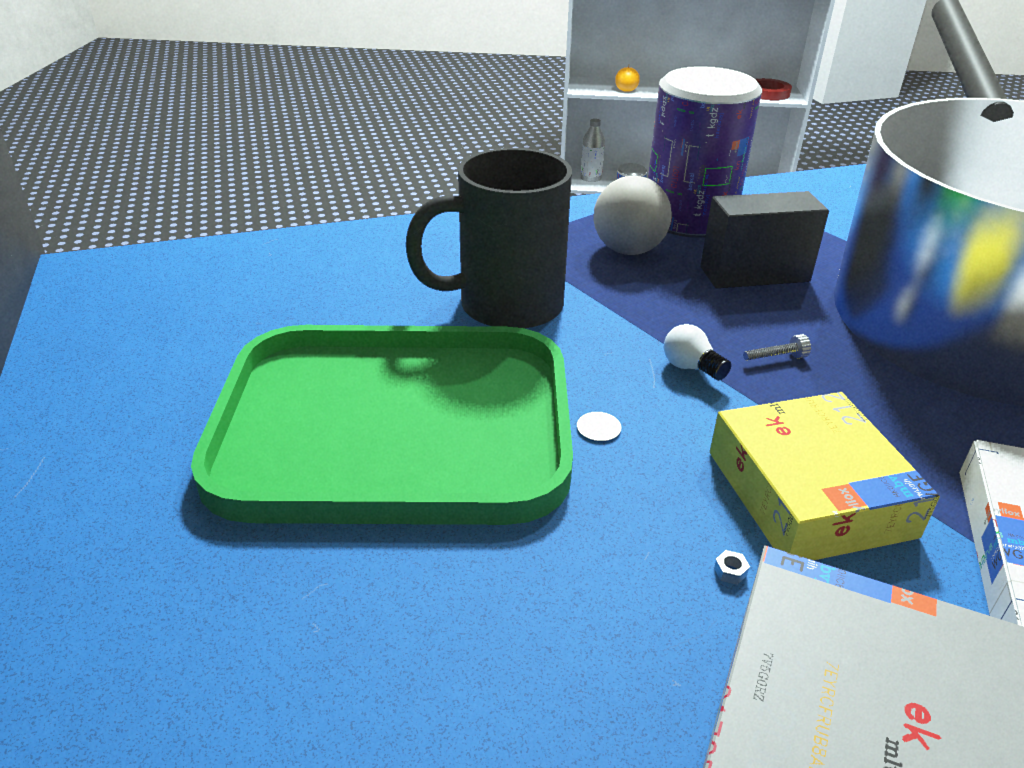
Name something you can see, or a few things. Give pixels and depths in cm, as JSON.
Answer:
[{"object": "mug", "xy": [504, 236], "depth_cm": 50.1}, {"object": "nut", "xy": [734, 562], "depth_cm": 38.2}]

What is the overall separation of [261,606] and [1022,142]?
57.5cm

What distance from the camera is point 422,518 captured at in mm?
400

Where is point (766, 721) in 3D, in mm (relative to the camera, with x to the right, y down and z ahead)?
(79, 105, 259)

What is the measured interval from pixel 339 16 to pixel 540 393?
11.221 ft

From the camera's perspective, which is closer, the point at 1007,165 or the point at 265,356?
the point at 265,356

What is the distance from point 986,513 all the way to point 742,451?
0.373 feet

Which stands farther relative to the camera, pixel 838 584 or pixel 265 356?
pixel 265 356

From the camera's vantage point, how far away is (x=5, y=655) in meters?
0.340

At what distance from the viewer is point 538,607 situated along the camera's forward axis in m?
0.364

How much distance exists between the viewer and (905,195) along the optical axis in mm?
474

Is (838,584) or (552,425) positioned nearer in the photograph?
(838,584)

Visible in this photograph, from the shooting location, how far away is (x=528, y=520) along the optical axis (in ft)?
1.323

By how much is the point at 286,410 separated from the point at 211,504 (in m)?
0.079

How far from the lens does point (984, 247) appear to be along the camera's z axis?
445mm

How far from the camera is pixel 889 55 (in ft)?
9.789

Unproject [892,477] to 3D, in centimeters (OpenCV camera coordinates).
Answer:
(17.8, 4.4, 39.0)

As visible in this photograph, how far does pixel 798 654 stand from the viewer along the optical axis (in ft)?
0.914
